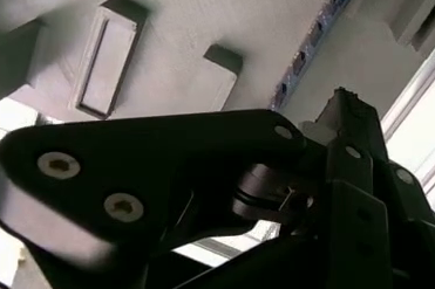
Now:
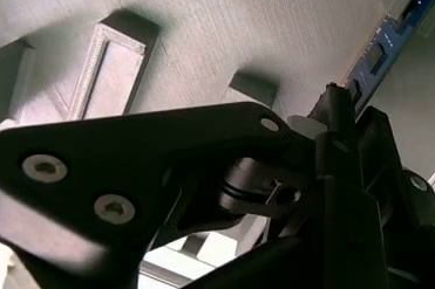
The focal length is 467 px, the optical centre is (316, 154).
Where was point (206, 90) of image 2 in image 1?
[186, 61]
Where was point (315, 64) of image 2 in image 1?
[273, 40]
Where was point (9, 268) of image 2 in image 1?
on the gripper
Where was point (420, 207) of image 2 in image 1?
on the gripper
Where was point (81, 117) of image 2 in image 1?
[85, 82]
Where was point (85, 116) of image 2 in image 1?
[88, 81]
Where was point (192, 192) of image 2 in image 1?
on the gripper
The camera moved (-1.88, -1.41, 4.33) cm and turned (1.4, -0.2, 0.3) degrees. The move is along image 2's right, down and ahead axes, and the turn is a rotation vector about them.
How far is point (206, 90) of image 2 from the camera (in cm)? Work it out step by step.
In image 1: (186, 61)
Lens distortion: small
Corrected for the turn = (186, 61) rotated by (-1.4, 0.2, -0.3) degrees = (188, 74)
Parallax in x = 188 - 206 = -18 px
Pixels from centre = 188 - 316 = -128 px
Depth = (focal length * move right - pixels from centre * move ahead) / parallax = (467 * (-1.88) - (-128) * 4.33) / (-18) = (-877.96 - (-554.24)) / (-18) = -323.72 / (-18) = 18.0 cm
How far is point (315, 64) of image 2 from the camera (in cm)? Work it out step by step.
In image 1: (273, 40)
Lens distortion: small
Corrected for the turn = (273, 40) rotated by (-1.4, 0.2, -0.3) degrees = (274, 52)
Parallax in x = 274 - 315 = -41 px
Pixels from centre = 274 - 316 = -42 px
Depth = (focal length * move right - pixels from centre * move ahead) / parallax = (467 * (-1.88) - (-42) * 4.33) / (-41) = (-877.96 - (-181.86)) / (-41) = -696.1 / (-41) = 17.0 cm
